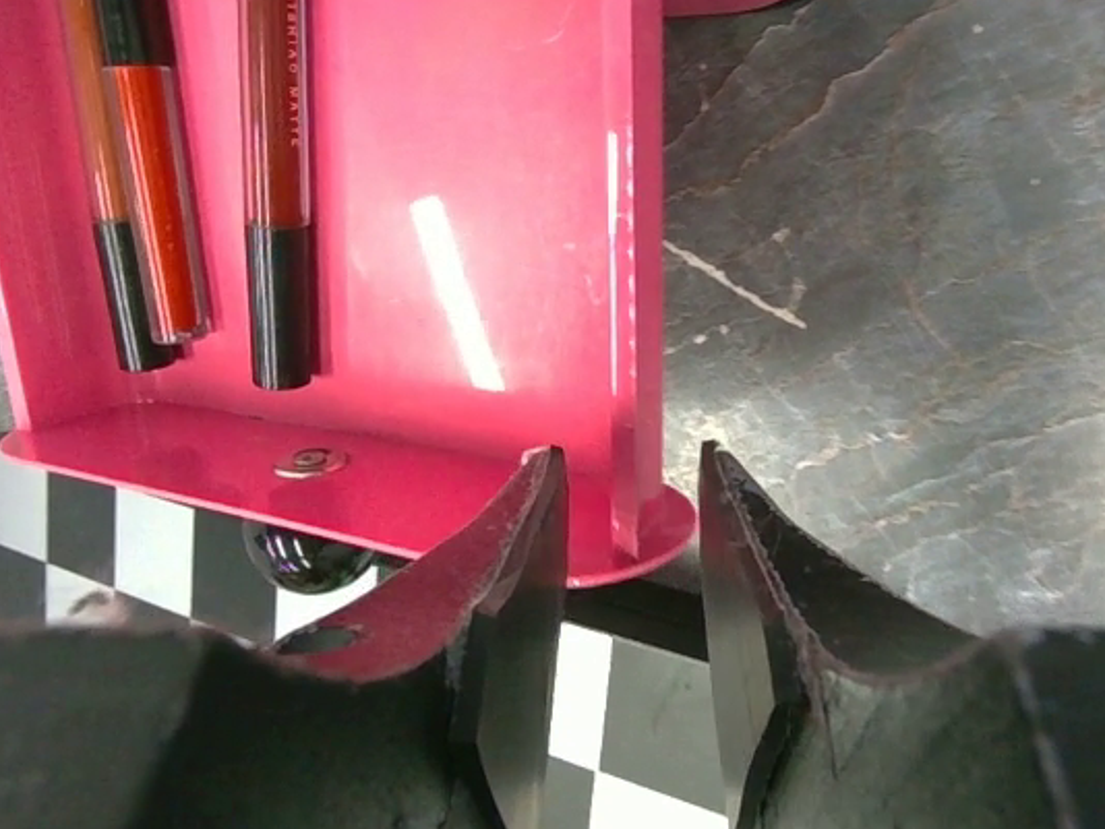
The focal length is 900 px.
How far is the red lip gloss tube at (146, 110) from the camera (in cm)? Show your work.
Actual span ≈ 1.5 cm
Opposite edges: (111, 116), (177, 105)
Apparent span = sqrt((177 - 111)^2 + (116 - 105)^2) = 67 px
Distance from the camera = focal length * actual span / apparent span = 900 * 1.5 / 67 = 20.1 cm
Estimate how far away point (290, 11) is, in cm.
18.5
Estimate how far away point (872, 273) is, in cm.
21.8
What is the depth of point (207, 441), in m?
0.209
